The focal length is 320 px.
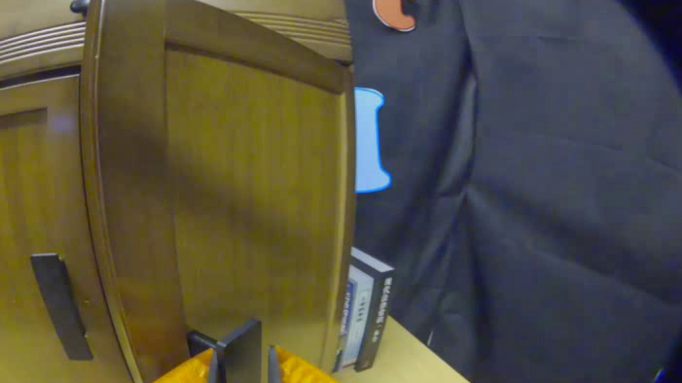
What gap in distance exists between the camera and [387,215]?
789 mm

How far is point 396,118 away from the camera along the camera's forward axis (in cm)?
78.0

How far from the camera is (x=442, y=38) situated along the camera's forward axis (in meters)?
0.799

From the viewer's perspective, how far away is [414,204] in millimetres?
816

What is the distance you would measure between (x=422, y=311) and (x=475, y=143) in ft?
1.816

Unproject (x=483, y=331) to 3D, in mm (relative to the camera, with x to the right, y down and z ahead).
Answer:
(404, 385, 690)

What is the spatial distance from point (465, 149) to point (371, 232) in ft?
1.200

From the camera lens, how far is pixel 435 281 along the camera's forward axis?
2.760ft

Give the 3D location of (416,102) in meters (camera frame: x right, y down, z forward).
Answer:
(0.213, -0.264, 0.790)

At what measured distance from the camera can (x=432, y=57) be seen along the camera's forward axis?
0.797 m

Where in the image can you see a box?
(366,307)

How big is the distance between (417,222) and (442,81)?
44.5 centimetres

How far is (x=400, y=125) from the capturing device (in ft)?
2.574

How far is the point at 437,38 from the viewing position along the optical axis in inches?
31.40

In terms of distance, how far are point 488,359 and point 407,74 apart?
85.0 cm
